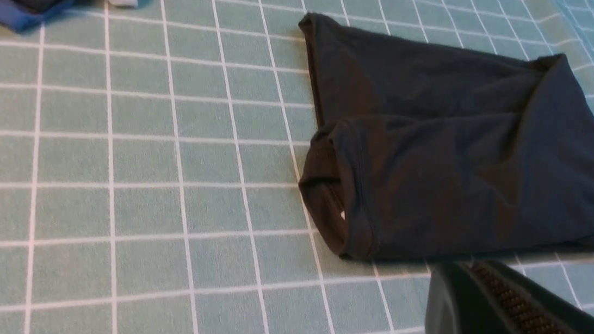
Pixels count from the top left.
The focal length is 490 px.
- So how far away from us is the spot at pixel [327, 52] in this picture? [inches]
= 17.9
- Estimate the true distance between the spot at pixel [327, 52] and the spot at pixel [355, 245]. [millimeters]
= 191
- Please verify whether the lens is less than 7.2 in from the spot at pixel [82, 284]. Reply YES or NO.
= NO
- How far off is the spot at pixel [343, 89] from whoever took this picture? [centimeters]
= 44.3
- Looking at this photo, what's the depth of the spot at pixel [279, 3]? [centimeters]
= 49.3
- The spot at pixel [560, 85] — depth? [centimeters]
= 52.7
